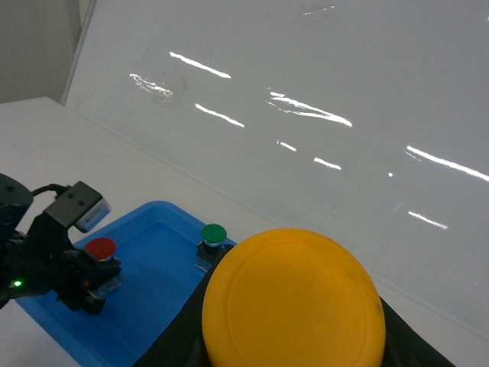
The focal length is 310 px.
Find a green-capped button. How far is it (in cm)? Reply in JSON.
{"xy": [215, 233], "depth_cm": 44.7}
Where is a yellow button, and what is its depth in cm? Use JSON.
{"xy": [291, 300], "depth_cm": 6.6}
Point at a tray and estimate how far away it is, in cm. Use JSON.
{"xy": [157, 237], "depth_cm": 51.8}
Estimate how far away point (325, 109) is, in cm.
58.3
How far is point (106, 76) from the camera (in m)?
0.793
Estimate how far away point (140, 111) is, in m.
0.759
